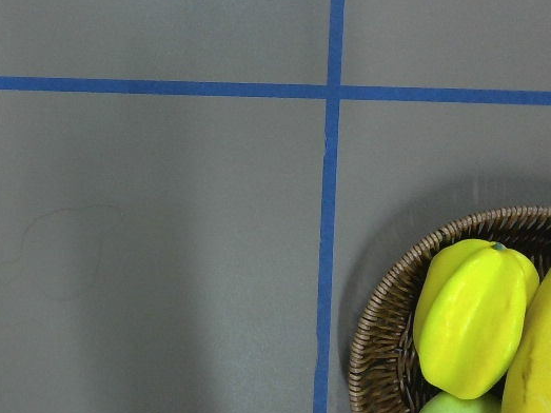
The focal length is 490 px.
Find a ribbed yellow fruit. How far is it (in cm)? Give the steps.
Pixel: (474, 320)
Endpoints: (445, 391), (495, 242)
Span in pixels = sqrt((495 - 445)**2 + (391 - 242)**2) = 157 px
Physical span ~ 9.7 cm
Depth = focal length * physical span / span in pixels = 490 * 9.7 / 157 = 30.3 cm
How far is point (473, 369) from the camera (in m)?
0.289
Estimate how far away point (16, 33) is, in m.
0.365
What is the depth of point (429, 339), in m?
0.300
